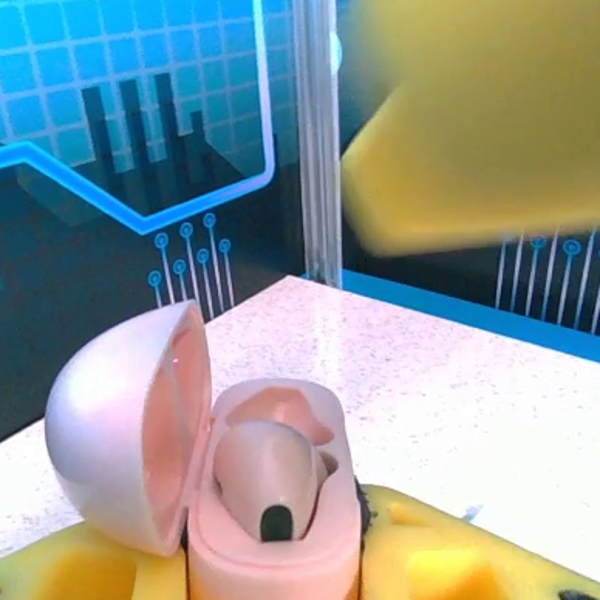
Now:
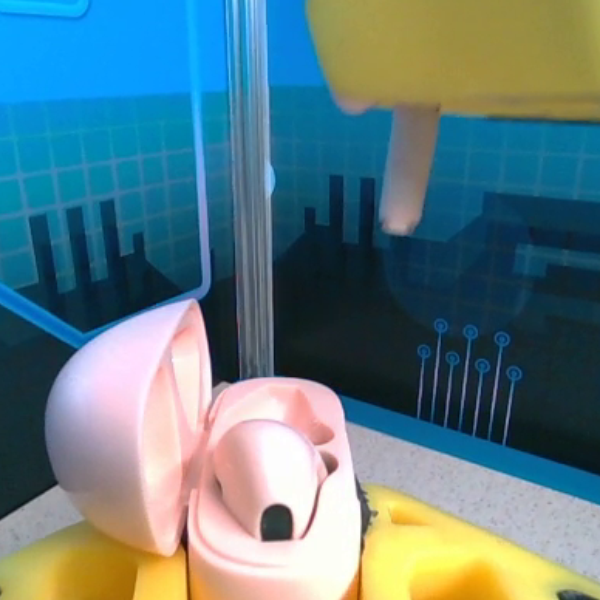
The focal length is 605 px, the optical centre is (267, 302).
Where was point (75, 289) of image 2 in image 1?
[133, 170]
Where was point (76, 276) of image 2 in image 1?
[134, 155]
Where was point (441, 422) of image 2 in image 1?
[522, 312]
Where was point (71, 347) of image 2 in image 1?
[132, 230]
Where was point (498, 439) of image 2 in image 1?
[586, 328]
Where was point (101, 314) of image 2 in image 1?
[161, 198]
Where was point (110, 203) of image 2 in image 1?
[166, 76]
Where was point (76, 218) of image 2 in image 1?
[130, 92]
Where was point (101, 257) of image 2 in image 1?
[158, 136]
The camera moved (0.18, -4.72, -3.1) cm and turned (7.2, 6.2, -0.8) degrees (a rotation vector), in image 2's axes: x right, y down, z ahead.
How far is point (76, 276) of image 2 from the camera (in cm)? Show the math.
In image 1: (134, 155)
Lens distortion: small
Corrected for the turn = (134, 155) rotated by (-7.2, -6.2, 0.8) degrees = (69, 228)
Parallax in y = 228 − 276 = -48 px
Pixels from centre = 228 − 302 = -74 px
Depth = (focal length × move down − pixels from centre × move ahead) / parallax = (605 × (-4.72) − (-74) × (-3.1)) / (-48) = (-2855.6 − 229.4) / (-48) = -3085 / (-48) = 64.3 cm
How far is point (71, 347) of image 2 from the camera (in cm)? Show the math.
In image 1: (132, 230)
Lens distortion: small
Corrected for the turn = (132, 230) rotated by (-7.2, -6.2, 0.8) degrees = (63, 303)
Parallax in y = 303 − 347 = -44 px
Pixels from centre = 303 − 302 = 1 px
Depth = (focal length × move down − pixels from centre × move ahead) / parallax = (605 × (-4.72) − 1 × (-3.1)) / (-44) = (-2855.6 − (-3.1)) / (-44) = -2852.5 / (-44) = 64.8 cm
